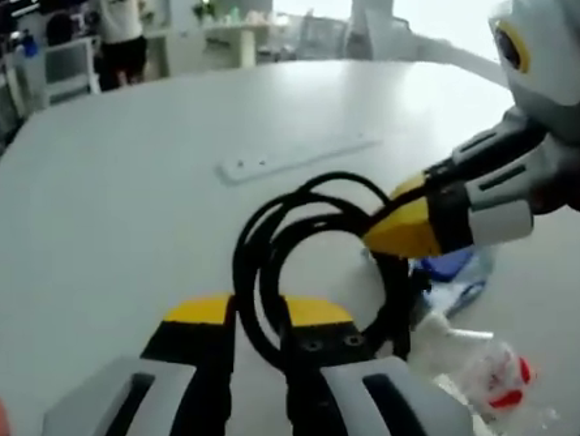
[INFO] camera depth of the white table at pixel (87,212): 11.0 inches
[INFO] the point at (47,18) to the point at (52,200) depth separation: 40.5 inches
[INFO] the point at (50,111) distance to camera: 21.3 inches
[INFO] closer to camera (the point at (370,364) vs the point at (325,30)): the point at (370,364)
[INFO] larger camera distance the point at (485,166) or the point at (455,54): the point at (455,54)
